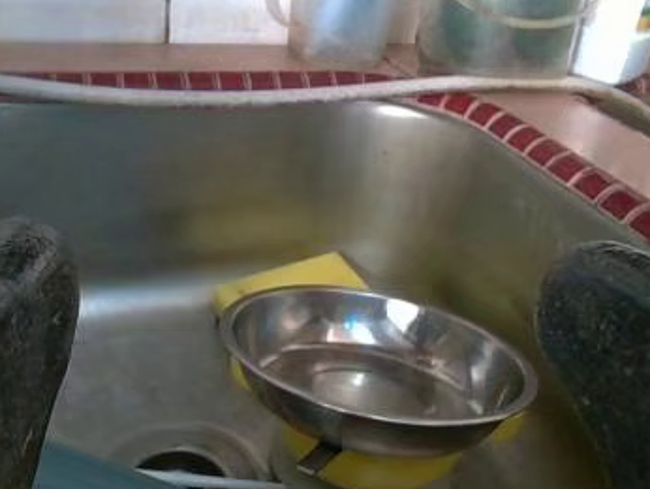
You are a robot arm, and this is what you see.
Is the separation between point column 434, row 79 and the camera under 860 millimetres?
Yes
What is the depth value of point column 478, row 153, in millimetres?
459
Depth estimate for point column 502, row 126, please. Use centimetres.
45.3
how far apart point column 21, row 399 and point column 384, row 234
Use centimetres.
44.2
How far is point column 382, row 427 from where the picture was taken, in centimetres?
30.4
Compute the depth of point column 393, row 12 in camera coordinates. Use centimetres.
49.3
